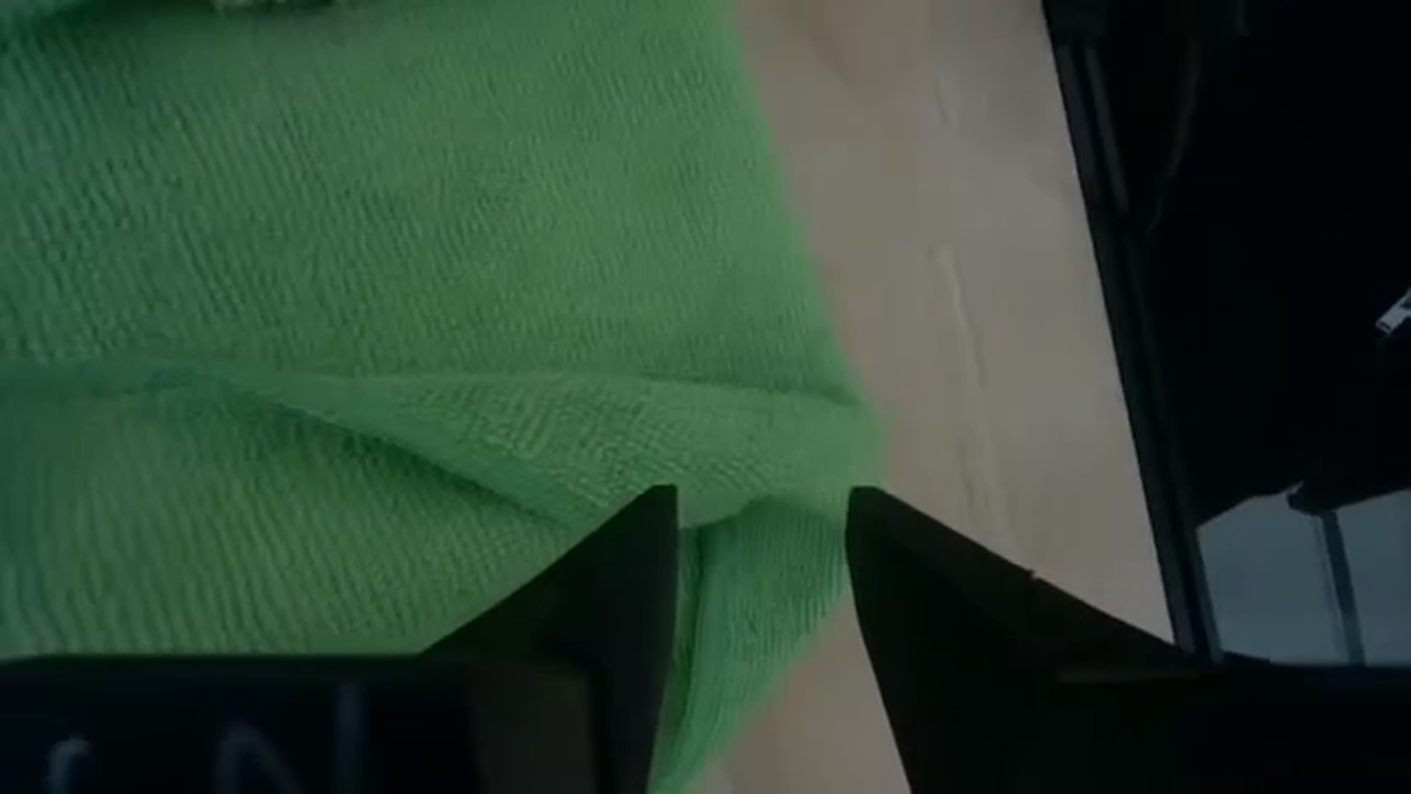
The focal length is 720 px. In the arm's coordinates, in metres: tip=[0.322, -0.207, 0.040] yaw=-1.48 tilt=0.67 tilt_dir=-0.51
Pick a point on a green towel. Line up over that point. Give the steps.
Green towel: at (759, 490)
Spot straight below the gripper: (667, 532)
Error right in the picture ~ 0.015 m
Error up in the picture ~ 0.009 m
Picture right, in the arm's axes = (cos(yaw), sin(yaw)) = (cos(-1.48), sin(-1.48)) = (0.091, -0.996)
Picture up, in the arm's axes = (-sin(yaw), cos(yaw)) = (0.996, 0.091)
Move = error right * picture right + error up * picture up = 0.015 * (0.091, -0.996) + 0.009 * (0.996, 0.091) = (0.010, -0.014) m
Target = tip + move = (0.322, -0.207) + (0.010, -0.014) = (0.332, -0.221) m
Length of the move = sqrt(0.010**2 + (-0.014)**2) = 0.017 m
Lined up before moving (within 0.02 m)? 0.017 < 0.02, so yes
